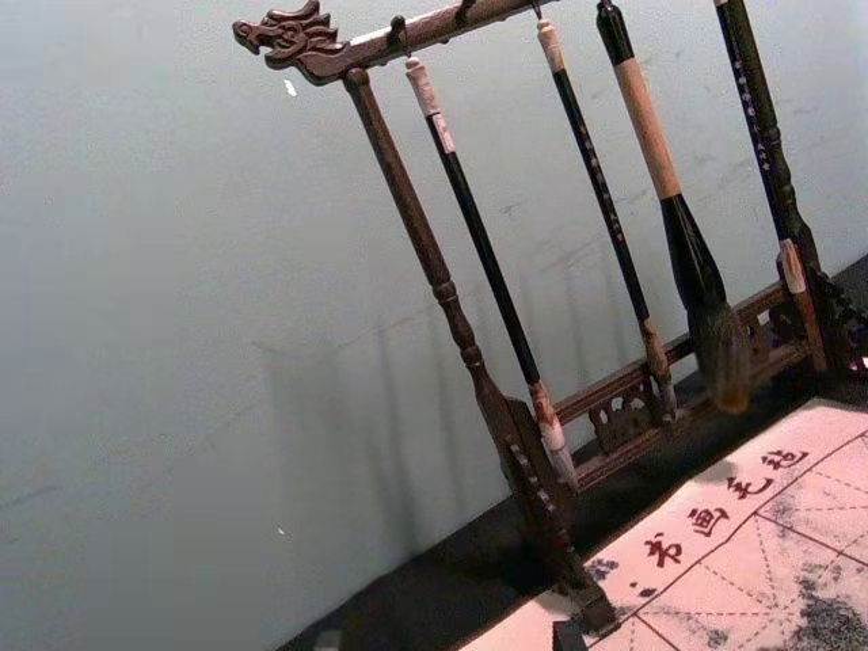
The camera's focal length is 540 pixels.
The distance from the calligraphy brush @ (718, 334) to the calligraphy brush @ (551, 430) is 10.0 centimetres.
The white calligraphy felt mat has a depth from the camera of 22.5 centimetres.
